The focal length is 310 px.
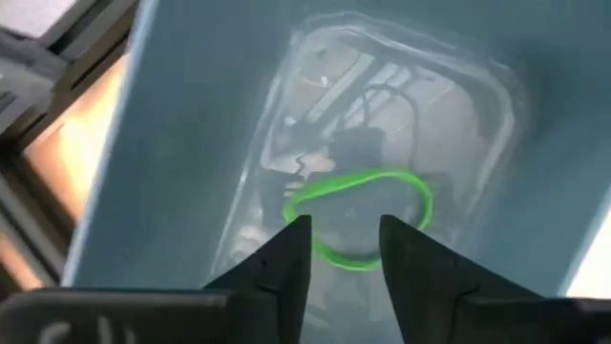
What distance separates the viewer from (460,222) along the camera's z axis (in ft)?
0.47

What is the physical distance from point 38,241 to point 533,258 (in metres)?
0.23

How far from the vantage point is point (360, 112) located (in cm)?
14.4

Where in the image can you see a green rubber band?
(362, 222)

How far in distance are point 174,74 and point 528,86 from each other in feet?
0.46

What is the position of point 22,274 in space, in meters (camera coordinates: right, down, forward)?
(-0.164, 0.057, 0.176)

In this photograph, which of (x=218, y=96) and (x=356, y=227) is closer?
(x=218, y=96)

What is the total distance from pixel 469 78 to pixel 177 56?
12.1 cm

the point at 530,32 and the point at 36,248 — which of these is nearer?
the point at 530,32

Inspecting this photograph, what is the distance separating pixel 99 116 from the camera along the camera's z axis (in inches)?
6.45

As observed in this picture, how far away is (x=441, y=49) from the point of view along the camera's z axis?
13.6 centimetres

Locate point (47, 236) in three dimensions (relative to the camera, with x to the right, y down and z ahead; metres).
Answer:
(-0.133, 0.031, 0.156)

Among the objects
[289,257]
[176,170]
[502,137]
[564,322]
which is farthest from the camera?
[502,137]

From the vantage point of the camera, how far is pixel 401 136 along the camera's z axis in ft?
0.47

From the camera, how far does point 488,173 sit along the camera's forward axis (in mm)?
140

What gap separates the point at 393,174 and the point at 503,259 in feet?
0.19

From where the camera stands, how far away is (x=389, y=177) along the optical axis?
14.5cm

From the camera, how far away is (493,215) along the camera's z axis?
13.9 cm
